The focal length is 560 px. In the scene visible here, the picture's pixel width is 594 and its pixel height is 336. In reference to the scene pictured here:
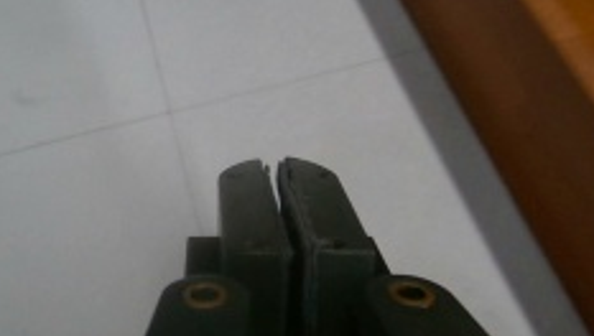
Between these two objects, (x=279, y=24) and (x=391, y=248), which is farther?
(x=279, y=24)

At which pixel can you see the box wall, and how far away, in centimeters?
(564, 164), 14.7 centimeters

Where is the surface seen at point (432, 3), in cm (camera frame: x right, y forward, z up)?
(4.3, 18.7, 5.3)

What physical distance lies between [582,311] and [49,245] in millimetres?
151

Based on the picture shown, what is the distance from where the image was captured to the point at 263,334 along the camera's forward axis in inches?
3.03

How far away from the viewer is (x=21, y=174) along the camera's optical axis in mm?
168

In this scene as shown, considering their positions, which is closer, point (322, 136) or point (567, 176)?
point (567, 176)

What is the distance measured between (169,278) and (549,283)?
10.7 centimetres

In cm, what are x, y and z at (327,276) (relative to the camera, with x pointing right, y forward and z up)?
(0.4, 7.5, -1.4)

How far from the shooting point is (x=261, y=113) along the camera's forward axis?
182 mm

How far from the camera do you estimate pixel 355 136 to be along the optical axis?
0.180m

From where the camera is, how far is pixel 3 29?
19.1 centimetres

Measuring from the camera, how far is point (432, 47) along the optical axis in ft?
0.636

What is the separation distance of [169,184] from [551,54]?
0.355 feet

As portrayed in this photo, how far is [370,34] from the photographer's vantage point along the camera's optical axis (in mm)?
197

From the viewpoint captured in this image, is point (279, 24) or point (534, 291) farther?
point (279, 24)

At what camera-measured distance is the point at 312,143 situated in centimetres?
17.8
